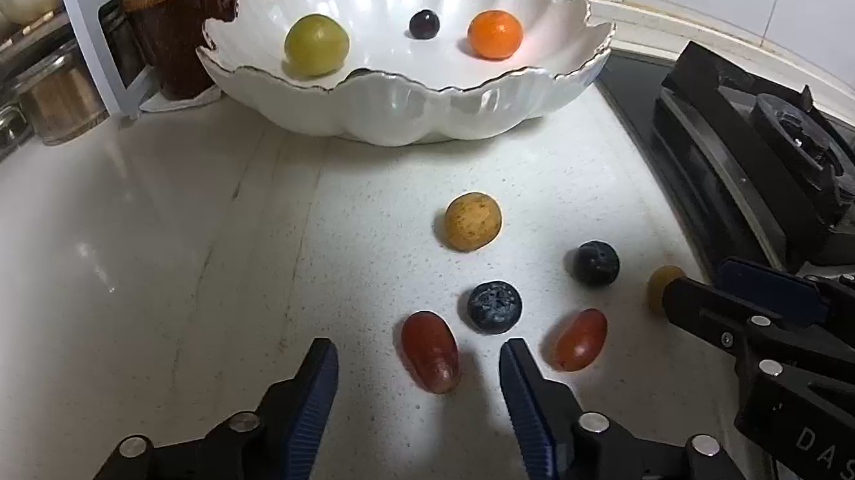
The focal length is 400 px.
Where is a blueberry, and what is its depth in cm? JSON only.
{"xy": [495, 303], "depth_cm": 15.0}
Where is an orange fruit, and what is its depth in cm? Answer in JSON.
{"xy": [495, 33], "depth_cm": 27.2}
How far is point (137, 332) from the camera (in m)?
0.154
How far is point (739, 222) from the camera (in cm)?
19.0
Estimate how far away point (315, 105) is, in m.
0.168
